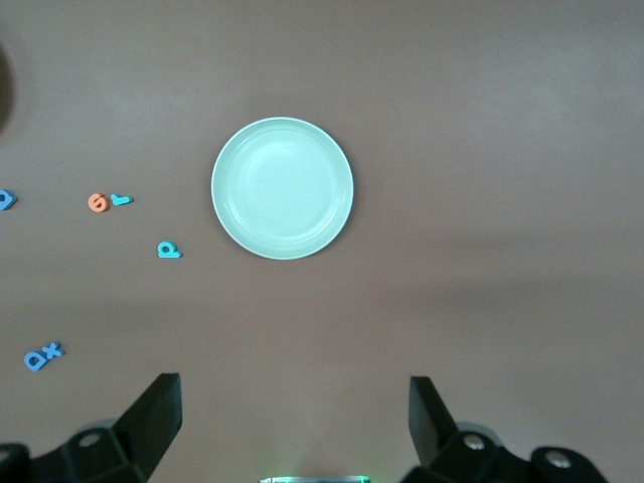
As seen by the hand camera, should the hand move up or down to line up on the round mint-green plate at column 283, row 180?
up
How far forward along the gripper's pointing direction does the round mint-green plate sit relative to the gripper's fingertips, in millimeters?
412 millimetres
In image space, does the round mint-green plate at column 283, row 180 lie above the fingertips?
yes
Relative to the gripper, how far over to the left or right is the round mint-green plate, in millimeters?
45 millimetres to the left
